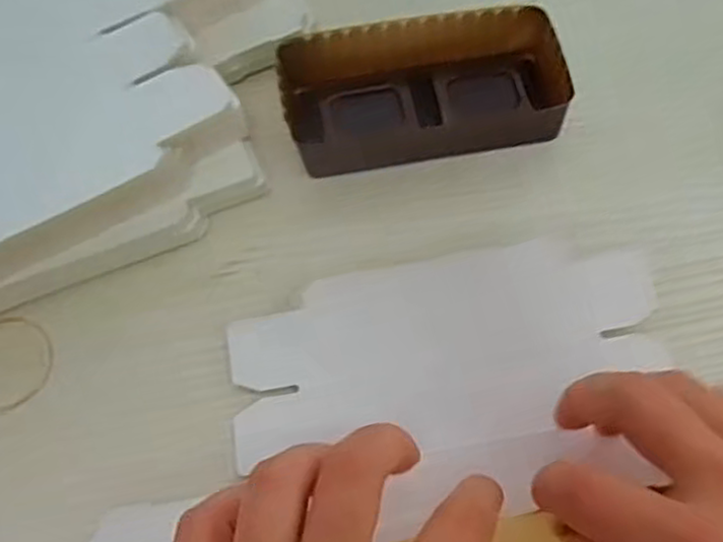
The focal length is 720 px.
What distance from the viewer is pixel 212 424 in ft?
0.86

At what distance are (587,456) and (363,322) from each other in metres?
0.10

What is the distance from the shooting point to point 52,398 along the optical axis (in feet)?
0.91

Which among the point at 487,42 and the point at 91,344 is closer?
the point at 91,344

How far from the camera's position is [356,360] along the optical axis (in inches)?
10.53

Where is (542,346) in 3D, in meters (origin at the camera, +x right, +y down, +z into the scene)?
(0.067, 0.028, 0.260)

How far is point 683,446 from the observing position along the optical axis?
18.0 centimetres

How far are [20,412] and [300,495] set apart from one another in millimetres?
137

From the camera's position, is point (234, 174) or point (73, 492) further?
point (234, 174)

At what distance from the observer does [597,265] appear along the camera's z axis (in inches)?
10.45

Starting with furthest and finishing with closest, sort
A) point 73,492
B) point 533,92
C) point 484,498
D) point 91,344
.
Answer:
point 533,92 > point 91,344 > point 73,492 > point 484,498

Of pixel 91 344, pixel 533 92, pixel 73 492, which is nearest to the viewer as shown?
pixel 73 492

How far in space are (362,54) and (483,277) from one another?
11.2 centimetres

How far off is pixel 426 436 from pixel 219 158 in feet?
0.46

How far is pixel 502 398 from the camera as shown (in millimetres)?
254

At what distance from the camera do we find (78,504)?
0.25 metres

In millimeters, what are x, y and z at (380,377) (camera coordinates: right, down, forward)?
(7, 39, 265)

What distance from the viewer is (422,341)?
0.27 metres

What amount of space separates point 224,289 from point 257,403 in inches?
1.93

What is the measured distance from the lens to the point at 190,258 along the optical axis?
297 millimetres

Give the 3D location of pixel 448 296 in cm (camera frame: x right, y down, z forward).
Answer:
(3.3, 1.0, 27.3)

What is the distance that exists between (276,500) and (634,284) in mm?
152

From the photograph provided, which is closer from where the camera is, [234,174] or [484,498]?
[484,498]
